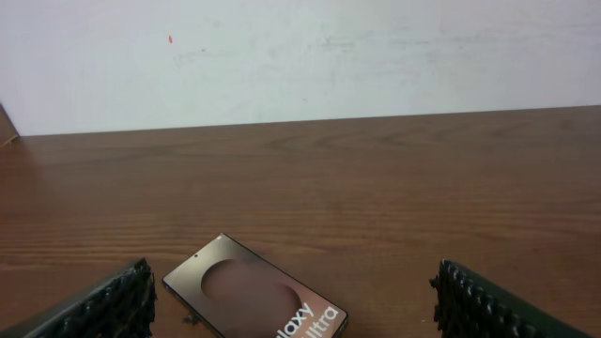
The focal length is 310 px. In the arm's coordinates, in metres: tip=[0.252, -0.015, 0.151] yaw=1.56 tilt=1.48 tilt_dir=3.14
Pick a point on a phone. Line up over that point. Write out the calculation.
Phone: pixel (247, 299)
Spot straight below the gripper: below the picture
Error right in the picture ≈ -0.054 m
Error up in the picture ≈ 0.105 m
Picture right, in the arm's axes = (cos(yaw), sin(yaw)) = (cos(1.56), sin(1.56)) = (0.011, 1.000)
Picture up, in the arm's axes = (-sin(yaw), cos(yaw)) = (-1.000, 0.011)
Move = error right × picture right + error up × picture up = -0.054 × (0.011, 1.000) + 0.105 × (-1.000, 0.011) = (-0.106, -0.053) m
Goal = tip + move = (0.252, -0.015) + (-0.106, -0.053) = (0.146, -0.068) m
Length of the move = √((-0.106)² + (-0.053)²) = 0.119 m
Lined up before moving (within 0.02 m)? 0.119 ≥ 0.02, so no
